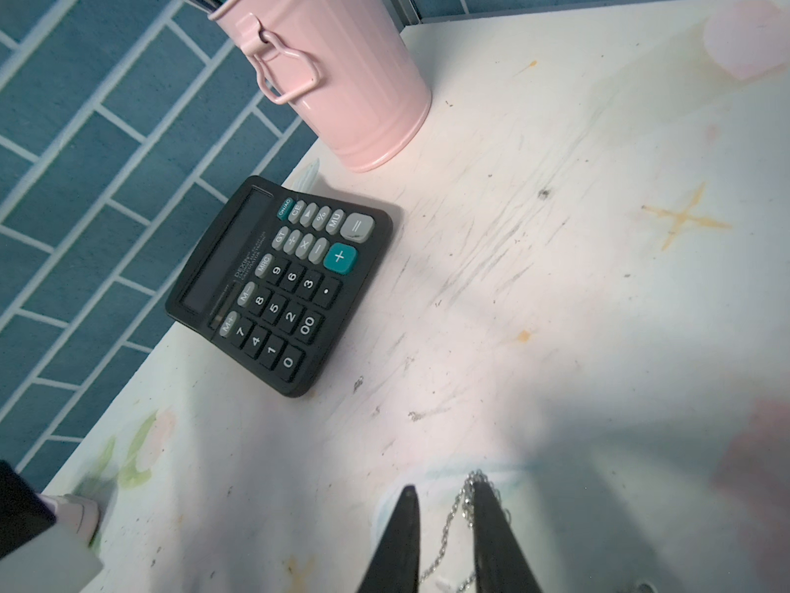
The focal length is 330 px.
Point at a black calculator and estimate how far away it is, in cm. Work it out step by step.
Location: (269, 287)
Edge pixels: (231, 356), (320, 197)
Size in pixels = sqrt((320 - 231)**2 + (356 - 197)**2) = 182 px
Actual size ~ 11.6 cm
Depth = focal length * actual size / size in pixels = 330 * 11.6 / 182 = 21.0 cm
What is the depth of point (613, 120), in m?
0.17
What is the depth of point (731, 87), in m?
0.15
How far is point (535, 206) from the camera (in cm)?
17.1
